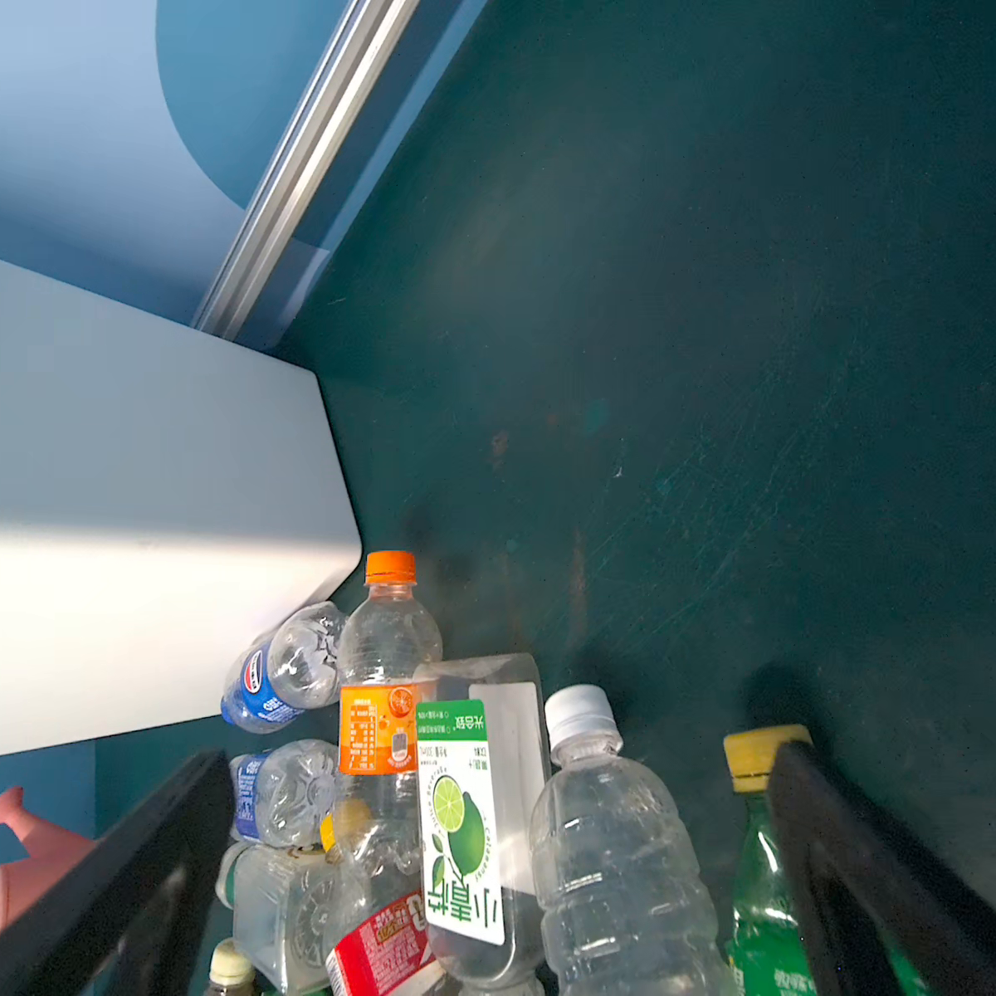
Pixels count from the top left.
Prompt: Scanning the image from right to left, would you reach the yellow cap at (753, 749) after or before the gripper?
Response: Before

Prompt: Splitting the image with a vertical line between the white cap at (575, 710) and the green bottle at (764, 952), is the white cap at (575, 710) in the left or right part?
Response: Left

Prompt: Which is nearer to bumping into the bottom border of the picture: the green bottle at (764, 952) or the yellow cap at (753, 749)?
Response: The green bottle

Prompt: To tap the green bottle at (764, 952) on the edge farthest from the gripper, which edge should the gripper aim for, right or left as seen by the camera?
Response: Right

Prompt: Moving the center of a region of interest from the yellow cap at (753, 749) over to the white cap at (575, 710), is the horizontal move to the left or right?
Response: Left

